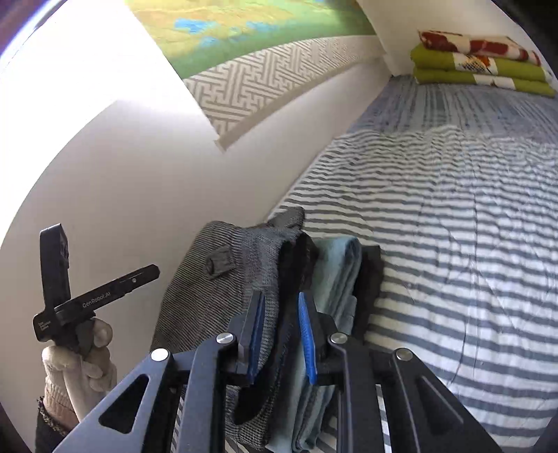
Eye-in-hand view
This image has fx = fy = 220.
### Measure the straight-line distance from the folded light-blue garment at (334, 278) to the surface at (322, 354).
5.0 inches

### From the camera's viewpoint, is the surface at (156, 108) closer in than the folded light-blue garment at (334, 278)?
No

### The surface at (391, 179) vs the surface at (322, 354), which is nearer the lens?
The surface at (322, 354)

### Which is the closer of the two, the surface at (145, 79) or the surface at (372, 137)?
The surface at (145, 79)

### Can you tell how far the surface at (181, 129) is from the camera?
12.2 inches

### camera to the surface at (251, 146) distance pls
16.4 inches

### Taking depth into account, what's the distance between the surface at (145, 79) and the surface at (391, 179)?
19.3 inches

